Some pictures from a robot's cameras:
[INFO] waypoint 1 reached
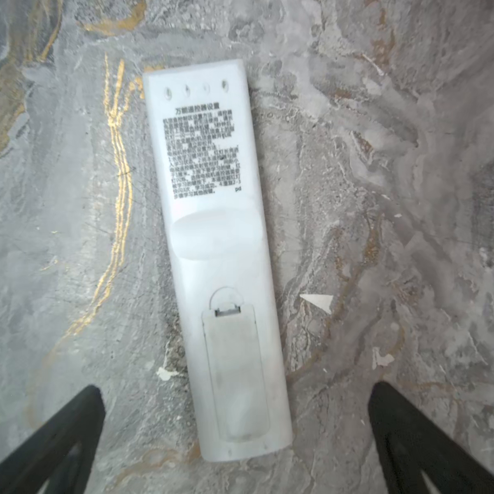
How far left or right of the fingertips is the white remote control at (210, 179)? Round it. Roughly 1 centimetre to the left for the white remote control at (210, 179).
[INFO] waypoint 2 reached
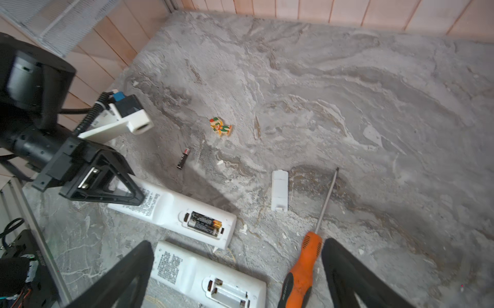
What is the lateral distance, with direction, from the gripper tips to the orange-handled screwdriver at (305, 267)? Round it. 9 centimetres to the right, approximately.
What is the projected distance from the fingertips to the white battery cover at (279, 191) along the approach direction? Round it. Looks like 16 centimetres.
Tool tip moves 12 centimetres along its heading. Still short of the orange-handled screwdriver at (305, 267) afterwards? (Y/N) N
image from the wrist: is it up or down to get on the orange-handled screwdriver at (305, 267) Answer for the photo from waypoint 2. Down.
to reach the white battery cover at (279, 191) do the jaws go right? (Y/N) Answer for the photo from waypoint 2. Y
